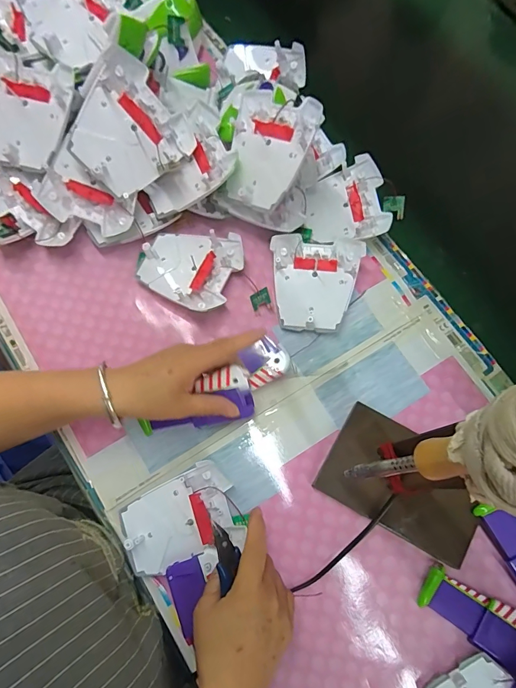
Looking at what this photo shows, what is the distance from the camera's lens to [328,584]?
1.064 feet

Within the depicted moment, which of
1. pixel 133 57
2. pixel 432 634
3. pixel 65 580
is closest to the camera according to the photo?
pixel 65 580

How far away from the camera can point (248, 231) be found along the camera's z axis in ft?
1.590

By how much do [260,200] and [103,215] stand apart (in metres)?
0.173

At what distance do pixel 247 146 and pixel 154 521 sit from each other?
40.0cm

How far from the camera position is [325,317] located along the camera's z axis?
1.394 feet

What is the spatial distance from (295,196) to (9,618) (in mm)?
460

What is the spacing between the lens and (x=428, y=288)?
45.4cm

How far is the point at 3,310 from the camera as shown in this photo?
0.447 m

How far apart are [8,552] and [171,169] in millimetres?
392

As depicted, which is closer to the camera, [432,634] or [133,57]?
[432,634]

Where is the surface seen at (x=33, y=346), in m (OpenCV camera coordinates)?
(-0.248, 0.010, 0.429)

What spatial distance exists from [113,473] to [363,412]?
0.267 meters

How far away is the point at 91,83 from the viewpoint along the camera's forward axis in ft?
1.354

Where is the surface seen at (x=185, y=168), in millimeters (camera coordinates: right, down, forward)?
(-77, -182, 451)

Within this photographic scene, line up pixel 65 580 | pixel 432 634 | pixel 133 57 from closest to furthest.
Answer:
1. pixel 65 580
2. pixel 432 634
3. pixel 133 57

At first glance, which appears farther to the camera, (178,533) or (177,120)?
(177,120)

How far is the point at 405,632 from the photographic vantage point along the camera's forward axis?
304 millimetres

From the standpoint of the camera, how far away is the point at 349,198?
18.65 inches

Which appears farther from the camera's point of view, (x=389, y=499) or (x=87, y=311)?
(x=87, y=311)

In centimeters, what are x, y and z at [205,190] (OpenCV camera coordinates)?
(-5.4, -15.5, 43.7)

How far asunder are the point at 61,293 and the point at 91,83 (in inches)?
8.05

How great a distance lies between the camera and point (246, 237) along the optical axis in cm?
48.2
